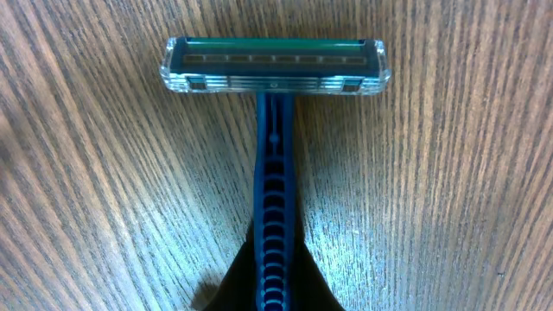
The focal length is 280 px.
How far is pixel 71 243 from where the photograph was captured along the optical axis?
97mm

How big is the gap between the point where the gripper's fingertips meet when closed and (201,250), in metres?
0.025

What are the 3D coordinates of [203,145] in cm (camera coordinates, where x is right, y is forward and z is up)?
(-2.0, 7.8, 0.3)

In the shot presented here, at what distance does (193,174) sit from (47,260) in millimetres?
71

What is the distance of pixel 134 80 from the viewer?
70 millimetres

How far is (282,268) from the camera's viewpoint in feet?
0.254

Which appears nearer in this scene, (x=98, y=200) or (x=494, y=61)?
(x=494, y=61)

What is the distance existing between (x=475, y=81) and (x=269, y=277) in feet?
0.242

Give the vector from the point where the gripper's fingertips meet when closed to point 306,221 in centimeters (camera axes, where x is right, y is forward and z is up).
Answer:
(1.0, -0.5, 1.3)

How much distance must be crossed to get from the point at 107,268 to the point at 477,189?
12.9 centimetres

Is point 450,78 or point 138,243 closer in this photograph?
point 450,78

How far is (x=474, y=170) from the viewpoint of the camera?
8.1 cm

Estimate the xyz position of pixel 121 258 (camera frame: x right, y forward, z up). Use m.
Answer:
(-0.056, 0.100, -0.037)

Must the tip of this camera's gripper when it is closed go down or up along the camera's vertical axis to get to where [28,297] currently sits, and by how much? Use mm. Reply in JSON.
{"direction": "down", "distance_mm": 23}

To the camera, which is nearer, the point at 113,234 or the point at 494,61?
the point at 494,61

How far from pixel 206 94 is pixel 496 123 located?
0.077m

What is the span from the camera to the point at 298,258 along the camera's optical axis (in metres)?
0.079

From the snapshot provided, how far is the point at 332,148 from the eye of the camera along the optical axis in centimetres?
7.8

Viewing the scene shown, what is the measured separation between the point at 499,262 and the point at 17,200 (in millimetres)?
164

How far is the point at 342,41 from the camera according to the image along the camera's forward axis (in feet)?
0.194

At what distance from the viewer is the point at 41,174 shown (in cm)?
8.4

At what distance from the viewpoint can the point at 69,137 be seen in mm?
78

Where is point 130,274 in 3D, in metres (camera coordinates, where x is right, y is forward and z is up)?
(-0.055, 0.104, -0.044)

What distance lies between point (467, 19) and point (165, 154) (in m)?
0.082

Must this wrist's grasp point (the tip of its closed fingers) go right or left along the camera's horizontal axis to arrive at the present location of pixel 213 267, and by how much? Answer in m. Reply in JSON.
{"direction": "left", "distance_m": 0.022}
